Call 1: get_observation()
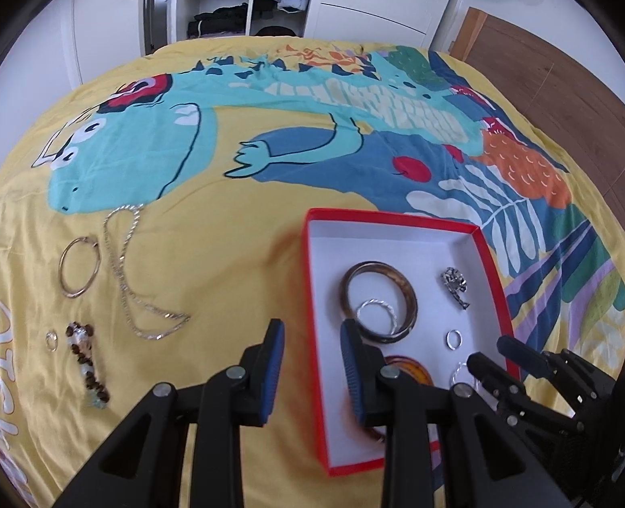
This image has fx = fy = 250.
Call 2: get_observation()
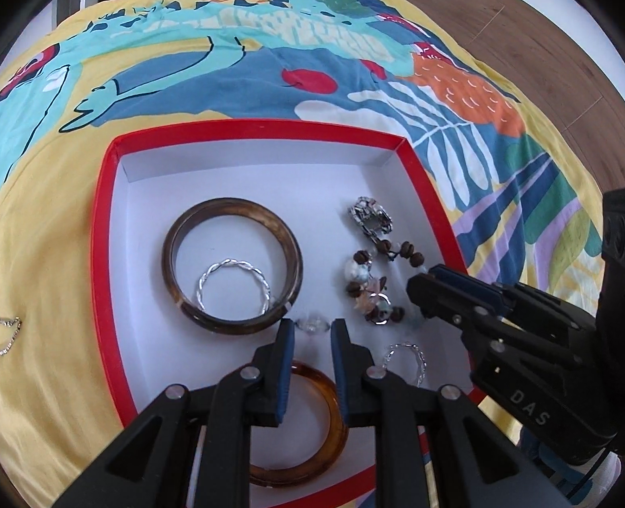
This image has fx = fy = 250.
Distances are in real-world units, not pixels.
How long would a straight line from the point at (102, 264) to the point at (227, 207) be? It's about 0.077 metres.
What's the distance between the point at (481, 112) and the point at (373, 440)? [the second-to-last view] approx 0.732 metres
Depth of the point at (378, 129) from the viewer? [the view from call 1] Somewhere near 0.362 metres.
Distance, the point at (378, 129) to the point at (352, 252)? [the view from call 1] Roughly 0.253 metres.
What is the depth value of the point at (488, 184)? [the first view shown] About 0.354 metres.
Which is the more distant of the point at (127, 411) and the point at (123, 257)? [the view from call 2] The point at (123, 257) is further away.
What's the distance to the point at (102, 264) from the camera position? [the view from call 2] Its depth is about 0.079 metres.
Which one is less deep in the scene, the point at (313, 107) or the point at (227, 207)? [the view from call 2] Going with the point at (227, 207).
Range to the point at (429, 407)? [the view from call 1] 0.061 metres, roughly.
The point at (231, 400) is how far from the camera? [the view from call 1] Approximately 0.063 metres.
